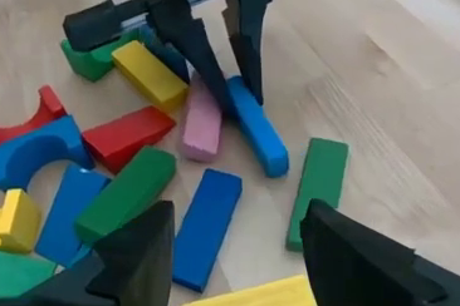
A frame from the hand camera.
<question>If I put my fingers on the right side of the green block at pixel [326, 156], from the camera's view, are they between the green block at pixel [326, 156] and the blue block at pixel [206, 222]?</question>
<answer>No</answer>
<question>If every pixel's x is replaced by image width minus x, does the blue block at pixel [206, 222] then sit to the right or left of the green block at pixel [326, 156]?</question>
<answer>Right</answer>
